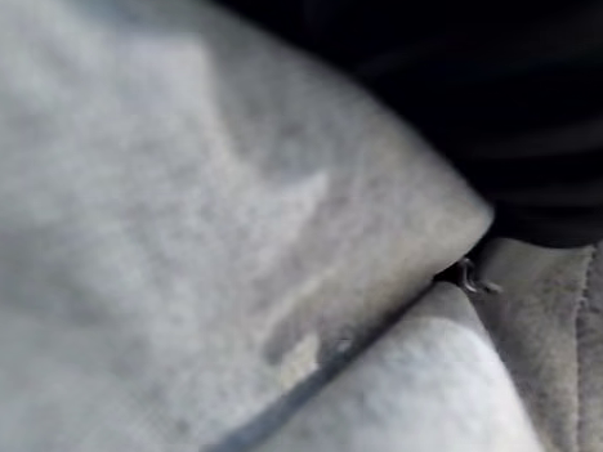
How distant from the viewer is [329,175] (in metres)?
0.067

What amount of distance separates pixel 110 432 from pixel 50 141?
0.120 ft

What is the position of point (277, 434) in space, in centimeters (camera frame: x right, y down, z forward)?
(-0.4, 3.1, 5.7)

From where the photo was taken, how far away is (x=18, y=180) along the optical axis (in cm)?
4.7

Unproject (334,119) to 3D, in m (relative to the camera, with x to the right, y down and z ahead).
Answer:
(0.005, -0.017, 0.068)

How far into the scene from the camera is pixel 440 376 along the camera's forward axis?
0.064 metres

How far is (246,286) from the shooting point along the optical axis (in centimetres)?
6.1

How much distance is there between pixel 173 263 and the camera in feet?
0.183

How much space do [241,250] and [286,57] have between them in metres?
0.030

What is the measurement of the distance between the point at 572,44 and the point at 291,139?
0.038 meters

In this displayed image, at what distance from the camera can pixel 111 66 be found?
0.171 feet

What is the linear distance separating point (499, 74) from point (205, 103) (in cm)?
4.1

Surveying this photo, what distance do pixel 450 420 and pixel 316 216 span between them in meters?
0.037

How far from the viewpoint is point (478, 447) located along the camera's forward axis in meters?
0.058

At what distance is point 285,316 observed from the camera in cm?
6.5

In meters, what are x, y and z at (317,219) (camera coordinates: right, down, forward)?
(0.003, -0.001, 0.066)

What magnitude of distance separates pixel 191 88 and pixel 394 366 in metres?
0.052

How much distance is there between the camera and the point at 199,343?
5.7 centimetres
